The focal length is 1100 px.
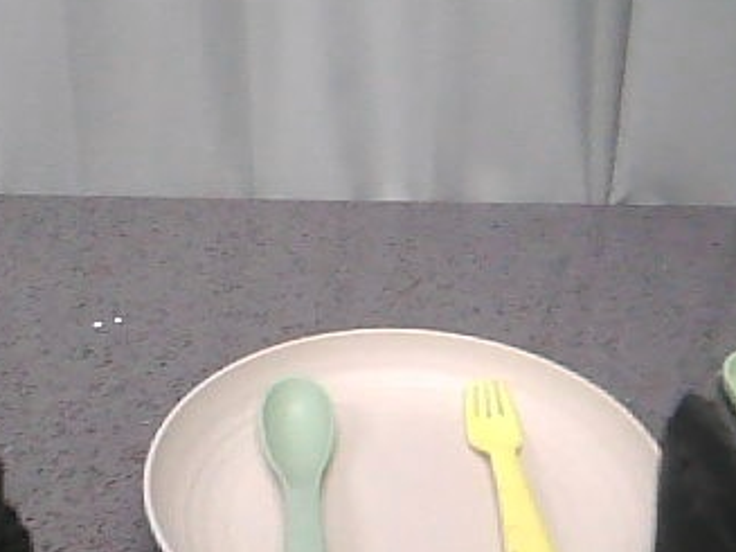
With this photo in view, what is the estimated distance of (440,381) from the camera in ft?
1.824

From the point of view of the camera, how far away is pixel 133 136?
764 mm

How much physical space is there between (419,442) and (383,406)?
3.0 cm

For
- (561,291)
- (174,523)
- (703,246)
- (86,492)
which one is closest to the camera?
(174,523)

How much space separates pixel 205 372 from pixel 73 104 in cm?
26.1

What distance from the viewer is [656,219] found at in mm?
779

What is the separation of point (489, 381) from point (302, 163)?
285mm

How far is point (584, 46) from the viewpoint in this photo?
0.746 meters

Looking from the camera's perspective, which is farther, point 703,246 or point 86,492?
point 703,246

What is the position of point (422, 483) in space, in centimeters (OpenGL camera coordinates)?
(2.5, -9.5, -50.4)

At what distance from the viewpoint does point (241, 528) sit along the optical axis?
1.553 ft

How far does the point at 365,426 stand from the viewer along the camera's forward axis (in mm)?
536

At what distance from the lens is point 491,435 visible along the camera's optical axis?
0.522m

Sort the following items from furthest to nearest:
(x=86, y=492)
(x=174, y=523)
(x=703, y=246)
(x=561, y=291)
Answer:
(x=703, y=246), (x=561, y=291), (x=86, y=492), (x=174, y=523)

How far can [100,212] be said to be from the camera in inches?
29.81

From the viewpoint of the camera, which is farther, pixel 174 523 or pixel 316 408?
pixel 316 408

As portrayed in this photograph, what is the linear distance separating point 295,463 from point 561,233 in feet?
1.079

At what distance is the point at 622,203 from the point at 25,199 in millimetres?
424

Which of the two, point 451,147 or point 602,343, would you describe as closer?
point 602,343

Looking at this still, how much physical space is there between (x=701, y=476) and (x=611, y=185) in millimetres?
715

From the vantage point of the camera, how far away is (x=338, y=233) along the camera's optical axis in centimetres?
74.4

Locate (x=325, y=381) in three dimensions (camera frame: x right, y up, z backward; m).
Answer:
(-0.021, -0.053, -0.549)

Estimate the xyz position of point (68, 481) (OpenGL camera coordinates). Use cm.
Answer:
(-13.7, -9.4, -50.4)
